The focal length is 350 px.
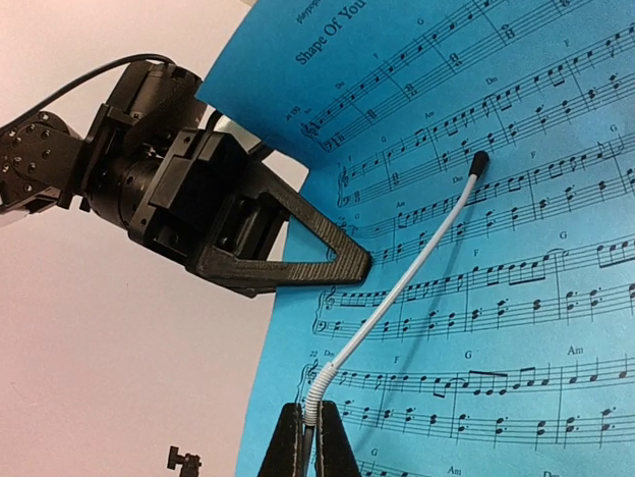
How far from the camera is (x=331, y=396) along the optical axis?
0.473 feet

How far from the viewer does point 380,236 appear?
160mm

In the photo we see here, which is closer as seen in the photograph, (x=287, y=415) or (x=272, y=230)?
(x=287, y=415)

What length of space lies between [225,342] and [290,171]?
0.32 metres

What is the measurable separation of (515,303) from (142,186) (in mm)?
200

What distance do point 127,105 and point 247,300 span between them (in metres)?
0.43

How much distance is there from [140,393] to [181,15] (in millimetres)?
630

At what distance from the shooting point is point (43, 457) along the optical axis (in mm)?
384

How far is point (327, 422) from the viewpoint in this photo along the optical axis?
79 mm

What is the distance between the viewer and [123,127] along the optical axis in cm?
20.9

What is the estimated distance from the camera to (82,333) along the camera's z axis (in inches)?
17.11

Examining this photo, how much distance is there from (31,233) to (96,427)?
0.33 metres

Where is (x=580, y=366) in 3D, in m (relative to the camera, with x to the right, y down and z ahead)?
(0.075, 0.036, 0.075)

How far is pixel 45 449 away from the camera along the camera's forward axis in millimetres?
388

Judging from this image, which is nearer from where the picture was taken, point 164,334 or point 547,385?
point 547,385

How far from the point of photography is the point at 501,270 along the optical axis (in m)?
0.11

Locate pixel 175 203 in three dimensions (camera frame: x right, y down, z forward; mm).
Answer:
(-66, -16, 154)

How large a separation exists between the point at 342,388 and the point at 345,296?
43mm

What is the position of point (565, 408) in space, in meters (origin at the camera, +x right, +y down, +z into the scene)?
(0.070, 0.047, 0.073)

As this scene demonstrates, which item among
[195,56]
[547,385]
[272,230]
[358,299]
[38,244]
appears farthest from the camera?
[195,56]

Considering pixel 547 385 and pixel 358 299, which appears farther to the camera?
pixel 358 299

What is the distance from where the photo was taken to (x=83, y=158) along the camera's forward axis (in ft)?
0.64

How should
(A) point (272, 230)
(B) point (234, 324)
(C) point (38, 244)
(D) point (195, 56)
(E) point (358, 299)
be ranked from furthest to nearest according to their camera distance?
(B) point (234, 324), (D) point (195, 56), (C) point (38, 244), (A) point (272, 230), (E) point (358, 299)
